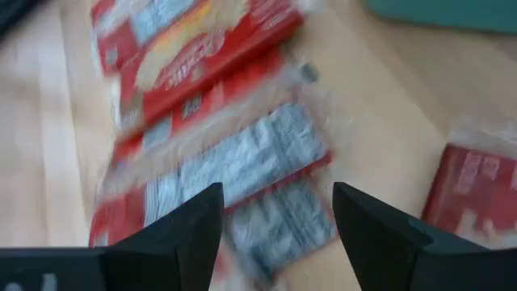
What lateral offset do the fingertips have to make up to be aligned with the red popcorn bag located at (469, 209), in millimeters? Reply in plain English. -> 84 mm to the right.
